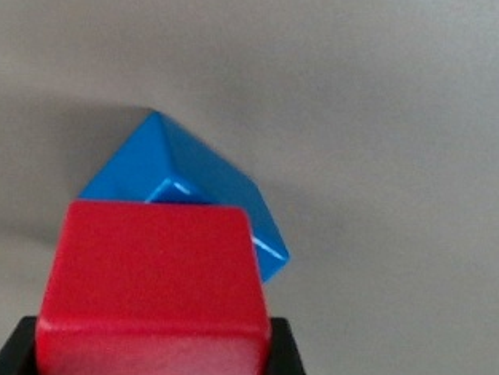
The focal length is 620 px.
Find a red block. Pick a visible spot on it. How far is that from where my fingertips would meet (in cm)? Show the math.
Where the fingertips would meet: pixel (159, 351), depth ≈ 16.4 cm
Red block: pixel (152, 324), depth ≈ 13.2 cm
Ahead = object depth − fingertip depth = 13.2 − 16.4 = -3.2 cm
Right of the fingertips ≈ 0.1 cm
Down from the fingertips ≈ -1.7 cm
Distance = √(ahead² + right² + down²) = √((-3.2)² + 0.1² + (-1.7)²) = 3.6 cm
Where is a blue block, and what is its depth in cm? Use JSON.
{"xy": [161, 165], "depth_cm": 17.9}
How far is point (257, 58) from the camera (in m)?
0.211
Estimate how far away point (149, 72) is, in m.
0.207
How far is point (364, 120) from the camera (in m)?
0.227
